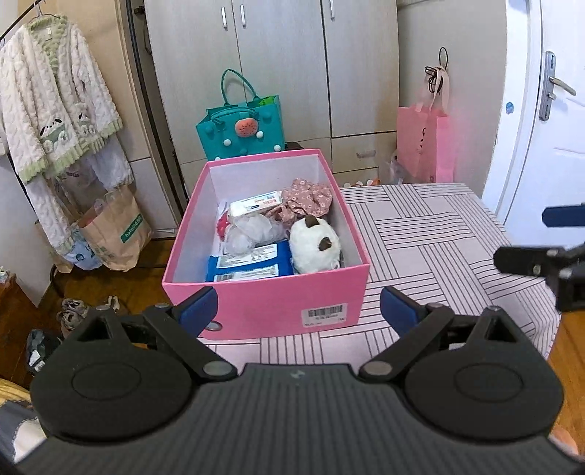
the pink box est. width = 208 millimetres
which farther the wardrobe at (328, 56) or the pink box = The wardrobe
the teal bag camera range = 890 millimetres
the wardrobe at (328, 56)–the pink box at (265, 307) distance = 1065 millimetres
